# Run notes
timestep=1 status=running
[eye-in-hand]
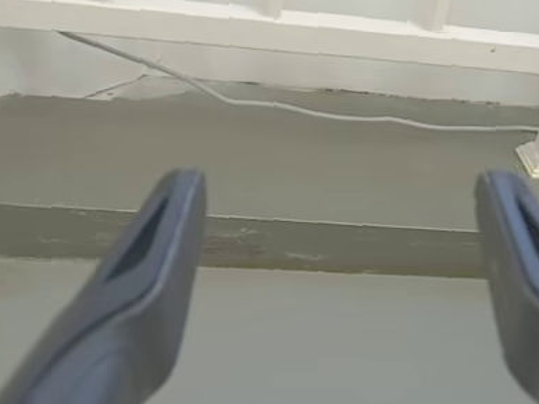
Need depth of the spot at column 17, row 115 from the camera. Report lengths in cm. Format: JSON {"result_cm": 91.3}
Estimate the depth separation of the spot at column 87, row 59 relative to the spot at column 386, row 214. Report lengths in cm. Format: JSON {"result_cm": 16.2}
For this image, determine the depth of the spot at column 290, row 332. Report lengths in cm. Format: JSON {"result_cm": 74.7}
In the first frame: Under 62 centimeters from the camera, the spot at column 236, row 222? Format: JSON {"result": false}
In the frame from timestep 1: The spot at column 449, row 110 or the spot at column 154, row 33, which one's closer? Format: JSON {"result": "spot at column 154, row 33"}
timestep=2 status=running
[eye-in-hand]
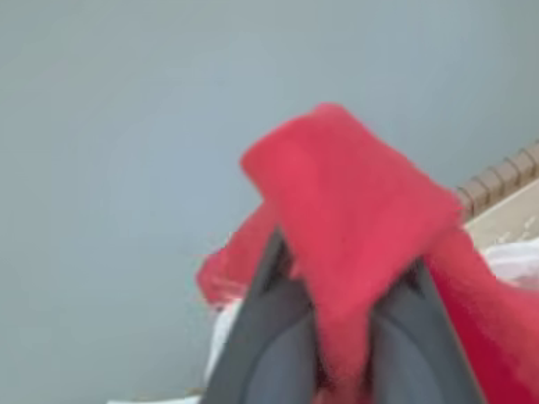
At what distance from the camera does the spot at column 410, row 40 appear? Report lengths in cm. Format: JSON {"result_cm": 40.8}
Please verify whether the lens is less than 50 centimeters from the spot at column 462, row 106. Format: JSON {"result": true}
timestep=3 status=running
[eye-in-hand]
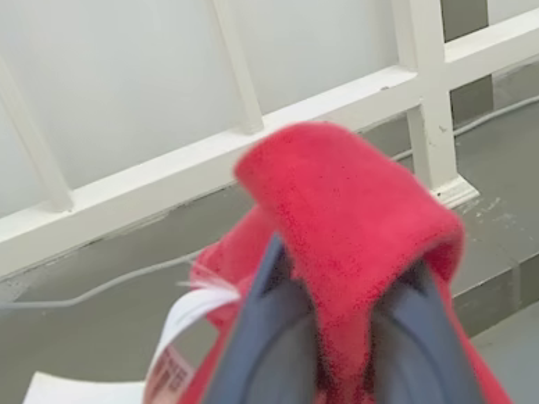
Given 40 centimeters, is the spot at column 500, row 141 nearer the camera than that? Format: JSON {"result": false}
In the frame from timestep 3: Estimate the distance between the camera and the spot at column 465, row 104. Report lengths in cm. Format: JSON {"result_cm": 97.6}
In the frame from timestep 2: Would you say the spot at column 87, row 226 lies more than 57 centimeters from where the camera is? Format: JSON {"result": false}
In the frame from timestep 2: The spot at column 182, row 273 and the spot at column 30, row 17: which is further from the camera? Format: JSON {"result": "spot at column 30, row 17"}
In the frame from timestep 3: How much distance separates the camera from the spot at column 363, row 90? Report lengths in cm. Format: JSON {"result_cm": 70.5}
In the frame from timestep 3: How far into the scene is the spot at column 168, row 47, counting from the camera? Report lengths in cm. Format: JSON {"result_cm": 87.0}
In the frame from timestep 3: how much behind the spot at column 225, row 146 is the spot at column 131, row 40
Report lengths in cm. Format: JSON {"result_cm": 17.1}
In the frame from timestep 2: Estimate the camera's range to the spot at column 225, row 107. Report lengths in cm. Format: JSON {"result_cm": 39.8}
